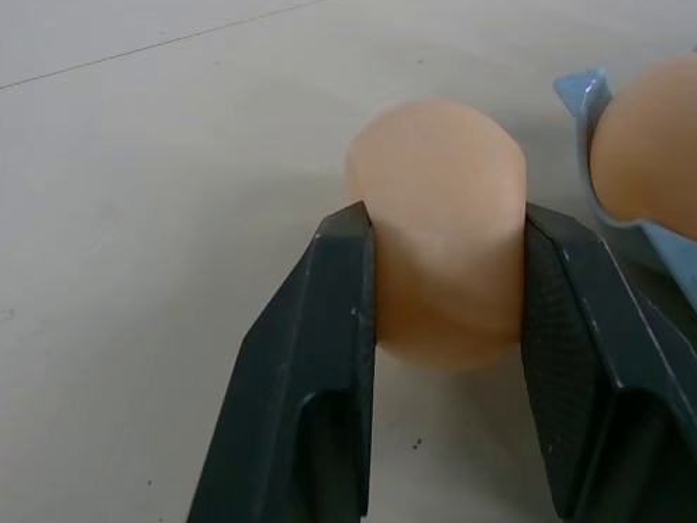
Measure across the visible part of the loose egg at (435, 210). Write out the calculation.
Actual size ≈ 4.6 cm
Edges: (435, 100), (435, 362)
Size in pixels = 362 - 100 = 262 px
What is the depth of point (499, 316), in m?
0.088
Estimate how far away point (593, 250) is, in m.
0.082
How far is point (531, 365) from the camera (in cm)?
8.6
